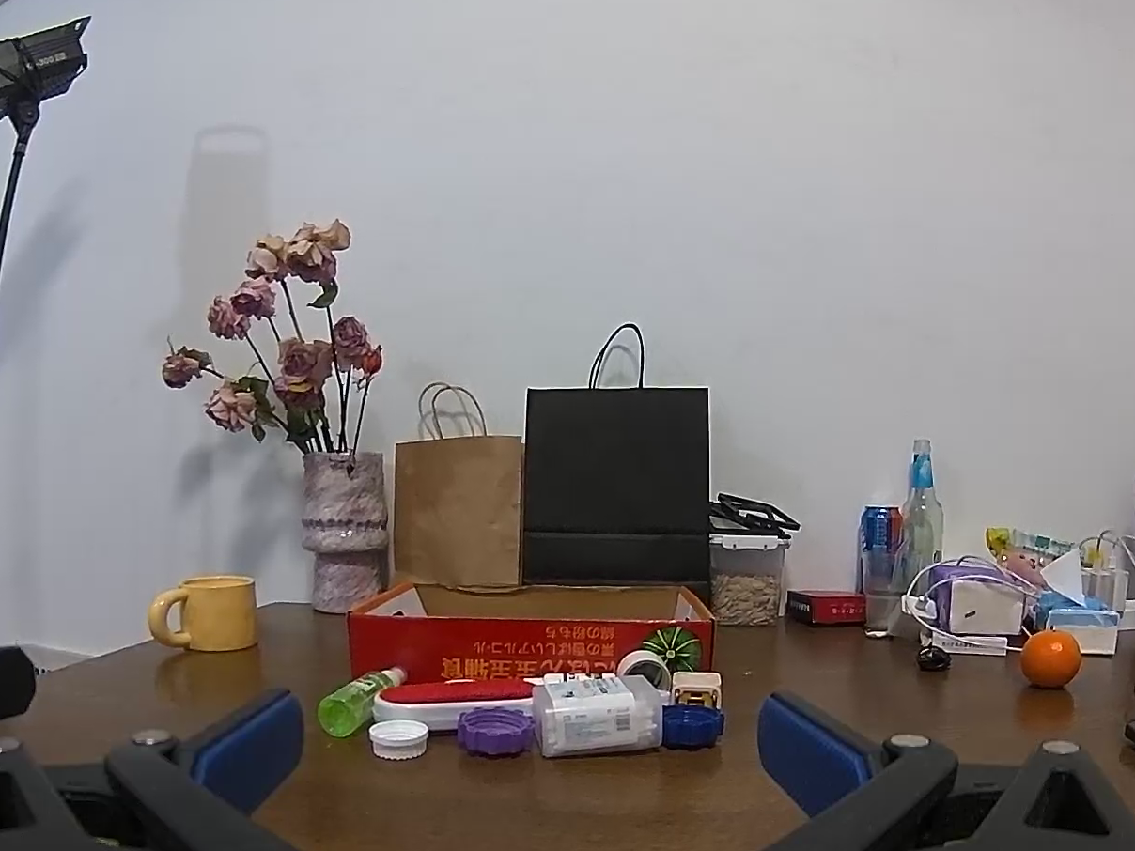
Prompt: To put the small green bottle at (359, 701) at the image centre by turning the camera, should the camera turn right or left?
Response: left

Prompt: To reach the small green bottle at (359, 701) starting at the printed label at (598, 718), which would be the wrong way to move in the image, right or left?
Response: right

